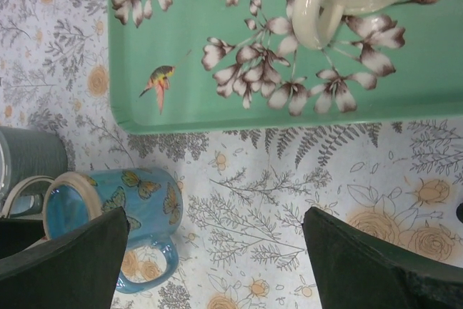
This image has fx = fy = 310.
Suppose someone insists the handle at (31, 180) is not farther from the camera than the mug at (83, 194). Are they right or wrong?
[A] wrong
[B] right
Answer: [A] wrong
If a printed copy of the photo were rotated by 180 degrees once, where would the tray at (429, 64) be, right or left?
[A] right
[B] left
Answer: [B] left
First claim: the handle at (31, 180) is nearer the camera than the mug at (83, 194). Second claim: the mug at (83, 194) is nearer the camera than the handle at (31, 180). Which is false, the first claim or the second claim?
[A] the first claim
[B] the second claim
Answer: [A] the first claim
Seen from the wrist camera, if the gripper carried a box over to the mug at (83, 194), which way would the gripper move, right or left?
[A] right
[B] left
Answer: [B] left
